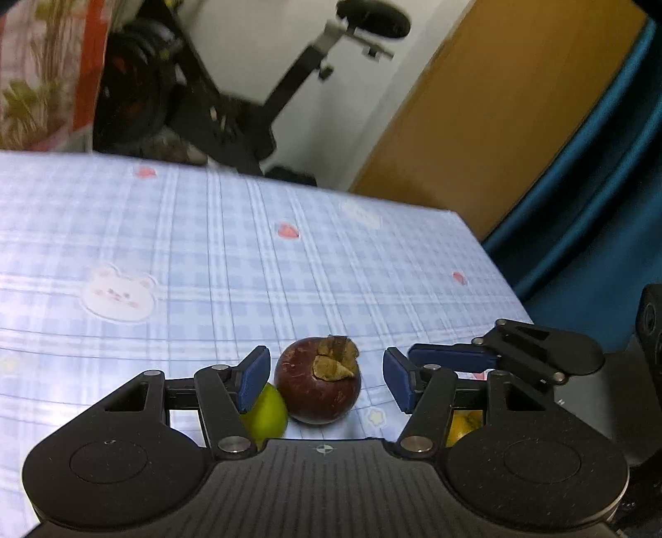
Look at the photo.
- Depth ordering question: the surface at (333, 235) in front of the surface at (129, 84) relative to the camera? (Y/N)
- Y.
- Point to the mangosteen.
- (317, 381)
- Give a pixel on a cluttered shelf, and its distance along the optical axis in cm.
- No cluttered shelf in view.
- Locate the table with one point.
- (207, 257)
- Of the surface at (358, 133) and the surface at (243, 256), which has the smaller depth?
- The surface at (243, 256).
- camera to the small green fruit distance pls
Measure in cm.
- 15.2cm.
